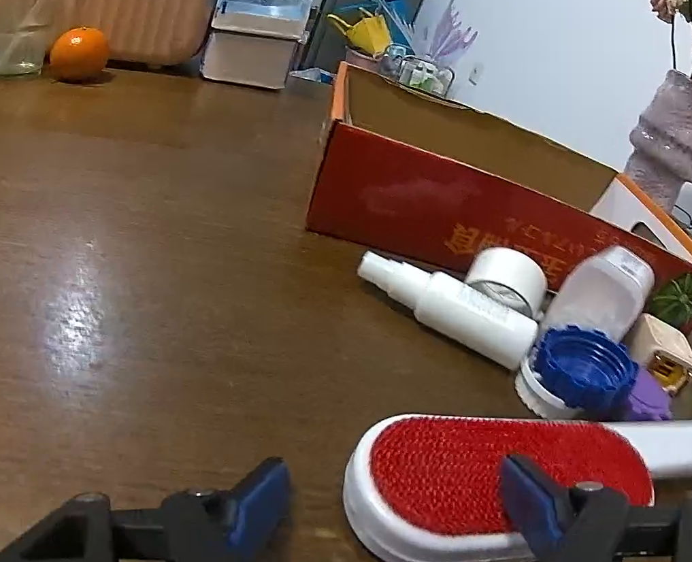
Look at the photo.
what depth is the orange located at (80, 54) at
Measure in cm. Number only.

41.9

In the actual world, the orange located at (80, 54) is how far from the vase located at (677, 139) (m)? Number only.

0.768

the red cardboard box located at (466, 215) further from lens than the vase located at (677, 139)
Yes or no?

no

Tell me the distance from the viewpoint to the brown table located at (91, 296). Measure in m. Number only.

0.207

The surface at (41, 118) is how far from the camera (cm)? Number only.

35.1

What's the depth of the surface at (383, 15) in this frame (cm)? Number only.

250.4

